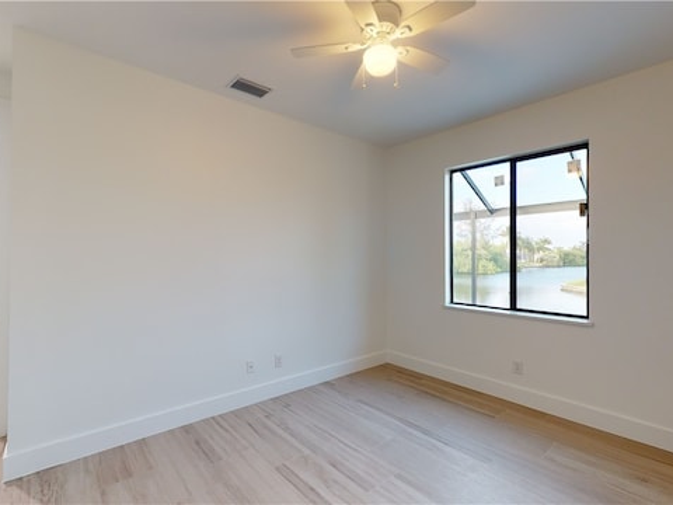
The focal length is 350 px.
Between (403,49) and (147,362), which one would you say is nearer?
(403,49)

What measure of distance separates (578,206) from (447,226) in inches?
46.7

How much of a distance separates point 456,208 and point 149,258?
122 inches

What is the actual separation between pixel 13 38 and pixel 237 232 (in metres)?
1.87

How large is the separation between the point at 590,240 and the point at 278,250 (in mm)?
2677

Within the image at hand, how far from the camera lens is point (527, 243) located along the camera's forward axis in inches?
134

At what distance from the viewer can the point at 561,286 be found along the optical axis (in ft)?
10.4

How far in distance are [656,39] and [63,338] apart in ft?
13.9

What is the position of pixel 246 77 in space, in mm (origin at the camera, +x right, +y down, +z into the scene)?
(-704, -1348, 2676)

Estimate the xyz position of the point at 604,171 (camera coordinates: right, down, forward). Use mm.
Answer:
(2096, -631, 2797)

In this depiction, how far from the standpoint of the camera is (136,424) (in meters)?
2.52

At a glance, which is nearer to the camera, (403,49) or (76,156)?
(403,49)

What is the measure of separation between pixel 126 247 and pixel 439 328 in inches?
123

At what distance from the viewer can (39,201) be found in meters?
2.18

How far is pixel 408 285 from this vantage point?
4.20 meters

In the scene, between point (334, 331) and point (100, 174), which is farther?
point (334, 331)

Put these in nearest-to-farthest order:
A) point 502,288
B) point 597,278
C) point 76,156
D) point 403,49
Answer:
point 403,49
point 76,156
point 597,278
point 502,288

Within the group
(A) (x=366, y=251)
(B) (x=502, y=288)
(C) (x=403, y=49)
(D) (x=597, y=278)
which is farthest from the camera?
(A) (x=366, y=251)

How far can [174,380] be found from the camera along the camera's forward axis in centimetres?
273

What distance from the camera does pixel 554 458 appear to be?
2.38m

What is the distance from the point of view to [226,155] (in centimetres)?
302

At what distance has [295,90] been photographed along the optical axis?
289 cm

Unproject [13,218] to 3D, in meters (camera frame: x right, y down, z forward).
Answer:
(-1.99, -0.21, 2.09)
